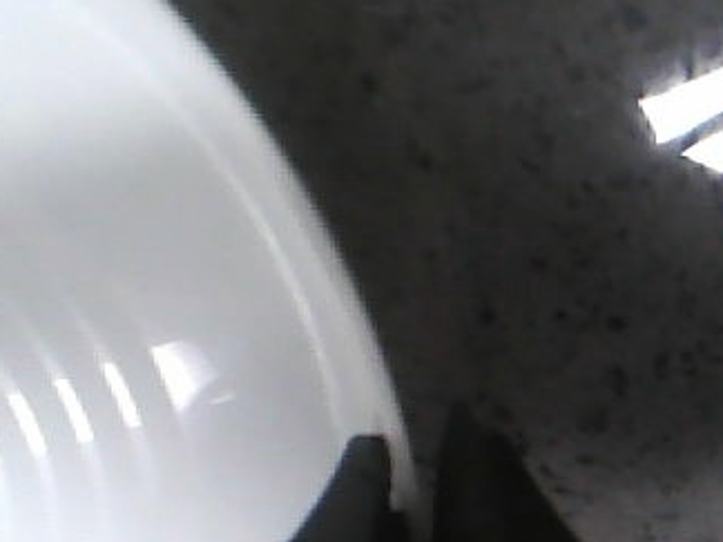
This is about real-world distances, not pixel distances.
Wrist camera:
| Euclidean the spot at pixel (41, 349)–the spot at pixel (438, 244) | 5.4 centimetres |
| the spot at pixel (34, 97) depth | 13.7 centimetres |
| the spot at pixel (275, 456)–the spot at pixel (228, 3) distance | 5.8 centimetres |
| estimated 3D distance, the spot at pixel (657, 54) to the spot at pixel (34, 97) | 7.6 centimetres |
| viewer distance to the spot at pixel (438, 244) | 14.1 centimetres |
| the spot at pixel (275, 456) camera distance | 14.6 centimetres |
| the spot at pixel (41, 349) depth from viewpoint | 14.7 centimetres |
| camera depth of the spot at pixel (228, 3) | 13.5 centimetres |
